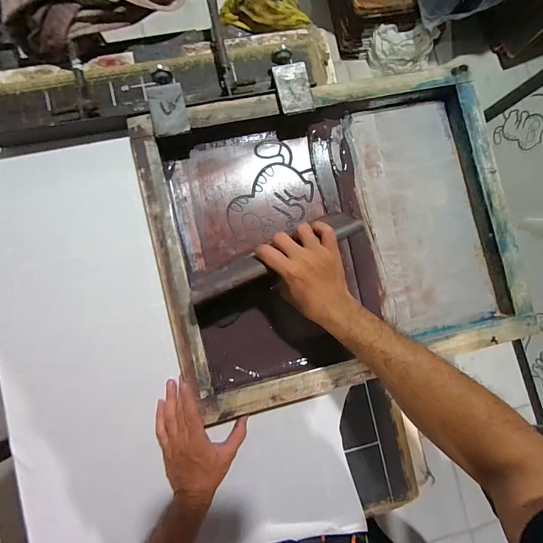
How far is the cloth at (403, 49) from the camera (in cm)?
124.0
